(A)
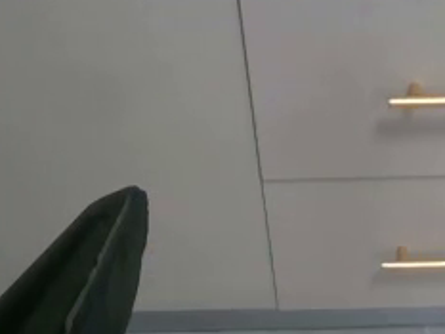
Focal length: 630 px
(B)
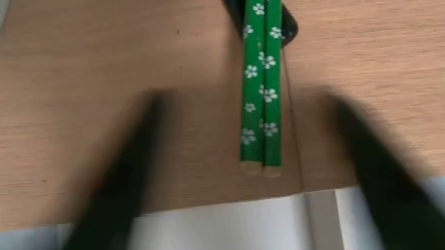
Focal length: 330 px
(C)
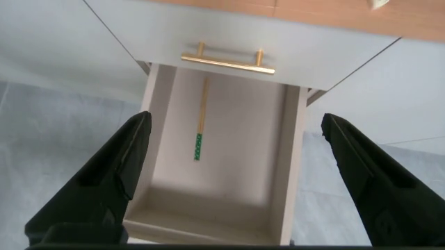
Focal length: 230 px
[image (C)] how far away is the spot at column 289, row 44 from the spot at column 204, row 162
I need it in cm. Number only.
38

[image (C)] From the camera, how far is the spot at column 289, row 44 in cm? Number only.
31

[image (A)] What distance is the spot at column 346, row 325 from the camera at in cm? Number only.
82

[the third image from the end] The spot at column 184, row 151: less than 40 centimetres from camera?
Nope.

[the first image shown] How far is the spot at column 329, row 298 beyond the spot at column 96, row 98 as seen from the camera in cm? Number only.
15

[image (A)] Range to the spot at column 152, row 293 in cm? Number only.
83

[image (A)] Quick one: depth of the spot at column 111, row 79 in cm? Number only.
62

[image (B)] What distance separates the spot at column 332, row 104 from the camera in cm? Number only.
13

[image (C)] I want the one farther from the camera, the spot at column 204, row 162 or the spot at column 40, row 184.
spot at column 40, row 184

